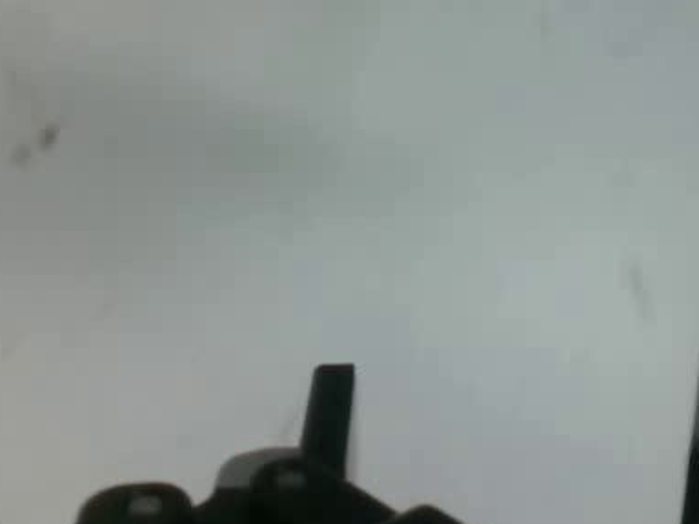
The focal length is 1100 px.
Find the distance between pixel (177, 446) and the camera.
407 millimeters
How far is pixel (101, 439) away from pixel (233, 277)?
76 millimeters
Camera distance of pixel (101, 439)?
403 millimeters
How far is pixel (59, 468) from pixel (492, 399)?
161 millimeters
